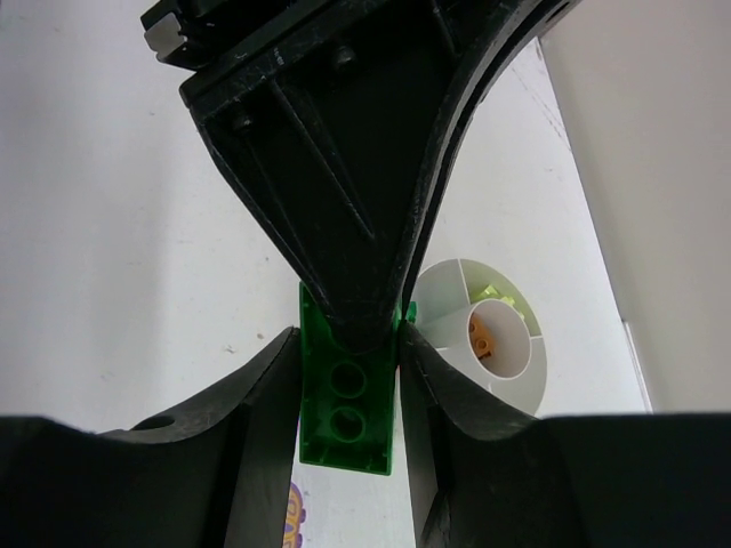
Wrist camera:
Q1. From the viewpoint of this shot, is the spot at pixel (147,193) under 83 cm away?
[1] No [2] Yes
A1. [2]

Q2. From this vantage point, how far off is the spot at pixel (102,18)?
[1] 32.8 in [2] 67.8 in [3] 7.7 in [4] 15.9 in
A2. [4]

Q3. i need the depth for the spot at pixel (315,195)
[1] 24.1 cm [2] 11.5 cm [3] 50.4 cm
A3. [2]

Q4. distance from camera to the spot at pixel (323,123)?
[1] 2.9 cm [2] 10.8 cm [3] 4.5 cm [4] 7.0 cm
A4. [2]

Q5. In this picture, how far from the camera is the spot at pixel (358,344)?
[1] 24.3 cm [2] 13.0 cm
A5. [2]

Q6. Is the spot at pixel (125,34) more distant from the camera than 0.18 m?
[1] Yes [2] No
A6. [1]

